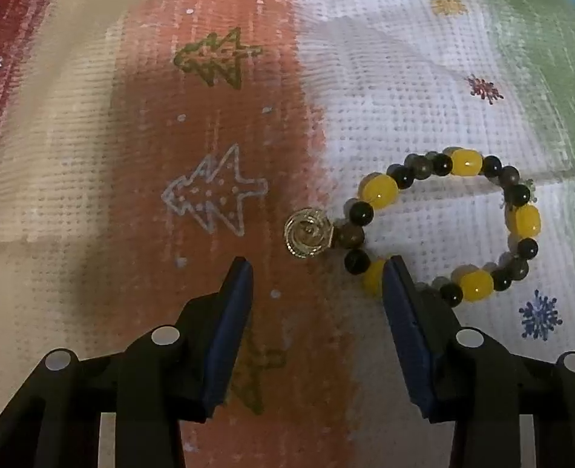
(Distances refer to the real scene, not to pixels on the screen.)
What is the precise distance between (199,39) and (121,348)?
150mm

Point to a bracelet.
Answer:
(444, 228)

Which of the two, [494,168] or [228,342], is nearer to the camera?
[228,342]

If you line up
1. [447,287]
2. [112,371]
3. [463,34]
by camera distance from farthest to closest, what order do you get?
[463,34]
[447,287]
[112,371]

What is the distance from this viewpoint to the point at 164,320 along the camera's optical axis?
5.47 inches

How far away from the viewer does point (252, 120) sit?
0.516ft

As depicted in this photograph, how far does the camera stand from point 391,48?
0.166m

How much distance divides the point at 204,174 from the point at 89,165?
59 millimetres

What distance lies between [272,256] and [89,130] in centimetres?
10.9

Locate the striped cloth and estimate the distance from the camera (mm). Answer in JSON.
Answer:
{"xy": [214, 80], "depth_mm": 162}

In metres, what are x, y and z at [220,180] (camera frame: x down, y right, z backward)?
(-0.021, -0.028, -0.151)

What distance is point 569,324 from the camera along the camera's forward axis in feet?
0.436

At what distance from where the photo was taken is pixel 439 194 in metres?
0.148

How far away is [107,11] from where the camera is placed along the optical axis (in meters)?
0.177

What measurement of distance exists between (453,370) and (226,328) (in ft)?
0.183

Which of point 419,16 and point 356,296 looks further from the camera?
point 419,16

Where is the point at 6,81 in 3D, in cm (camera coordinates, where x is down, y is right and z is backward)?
(-8.6, -18.3, -17.2)

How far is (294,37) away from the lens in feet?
0.550

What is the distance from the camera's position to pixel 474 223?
0.145 metres
